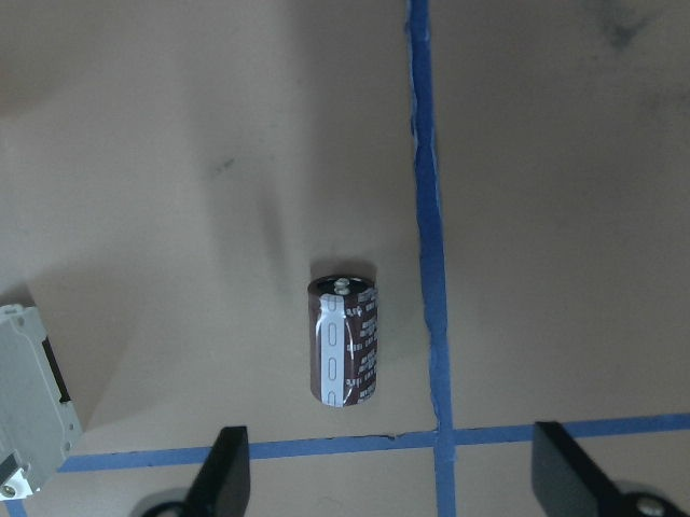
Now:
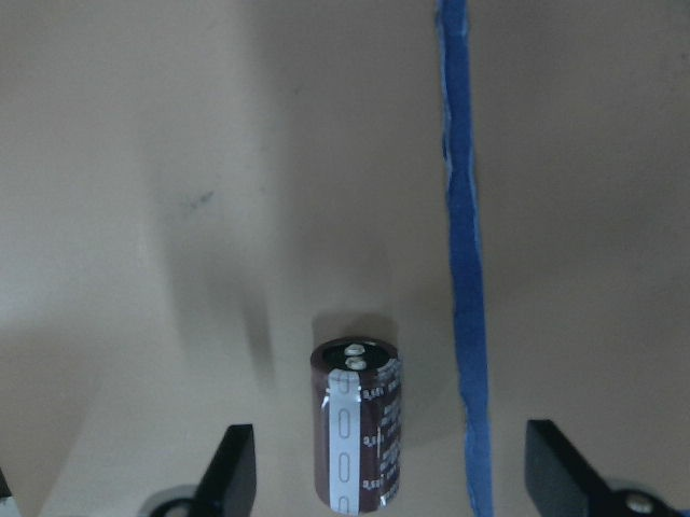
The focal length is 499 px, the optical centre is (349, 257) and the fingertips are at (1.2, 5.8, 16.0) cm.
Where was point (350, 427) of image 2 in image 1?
[337, 337]
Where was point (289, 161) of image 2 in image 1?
[293, 135]
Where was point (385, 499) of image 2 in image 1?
[363, 395]
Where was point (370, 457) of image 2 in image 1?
[351, 360]
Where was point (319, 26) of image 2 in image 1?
[318, 31]
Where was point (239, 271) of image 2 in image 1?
[254, 221]
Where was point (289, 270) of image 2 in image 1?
[292, 221]
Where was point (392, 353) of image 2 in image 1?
[370, 285]
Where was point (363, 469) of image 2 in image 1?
[346, 370]
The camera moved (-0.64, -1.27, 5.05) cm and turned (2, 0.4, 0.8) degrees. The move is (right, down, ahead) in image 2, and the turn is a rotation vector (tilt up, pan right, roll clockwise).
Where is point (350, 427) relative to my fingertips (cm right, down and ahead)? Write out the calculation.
Match in image 1: (337, 337)
Lens distortion: small
Corrected for the turn = (337, 337) rotated by (-2, -0.4, -0.8) degrees = (335, 355)
Disparity in y = 355 − 427 = -72 px
Pixels from centre = 355 − 257 = 98 px
Depth = (focal length × move down − pixels from centre × move ahead) ÷ disparity = (499 × (-1.27) − 98 × 5.05) ÷ (-72) = (-633.73 − 494.9) ÷ (-72) = -1128.63 ÷ (-72) = 15.7 cm
Right of the camera = (x − centre x) × depth ÷ focal length = (350 − 349) × 15.7 ÷ 499 = 0.0 cm
Down from the camera = (y − centre y) × depth ÷ focal length = (427 − 257) × 15.7 ÷ 499 = 5.3 cm
From the fingertips = (right, down, depth) − fingertips = (0.0, 5.3, 15.7) − (1.2, 5.8, 16.0) = (-1.2, -0.5, -0.3) cm
If I closed now, would that point be between the fingertips? yes
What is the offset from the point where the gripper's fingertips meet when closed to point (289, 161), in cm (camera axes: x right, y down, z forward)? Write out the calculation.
Match in image 1: (293, 135)
Lens distortion: small
Corrected for the turn = (293, 135) rotated by (-2, -0.4, -0.8) degrees = (288, 154)
Disparity in y = 154 − 161 = -7 px, too small to triangulate
Depth by eye ≈ 16.2 cm
Right of the camera = (x − centre x) × depth ÷ focal length = (289 − 349) × 16.2 ÷ 499 = -1.9 cm
Down from the camera = (y − centre y) × depth ÷ focal length = (161 − 257) × 16.2 ÷ 499 = -3.1 cm
From the fingertips = (right, down, depth) − fingertips = (-1.9, -3.1, 16.2) − (1.2, 5.8, 16.0) = (-3.1, -8.9, 0.2) cm
If I closed now, would that point be between the fingertips? no
